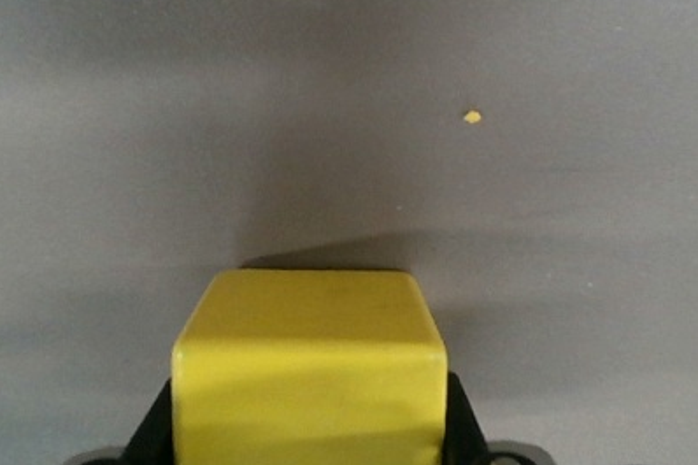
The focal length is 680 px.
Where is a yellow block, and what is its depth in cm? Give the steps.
Pixel: (309, 374)
Endpoints: (174, 423), (442, 423)
Apparent size = 442 - 174 = 268 px
True size ≈ 4.9 cm
Distance from the camera = focal length · true size / apparent size = 680 · 4.9 / 268 = 12.4 cm
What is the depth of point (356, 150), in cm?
15.8
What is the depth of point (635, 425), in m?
0.181
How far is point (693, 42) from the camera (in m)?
0.144
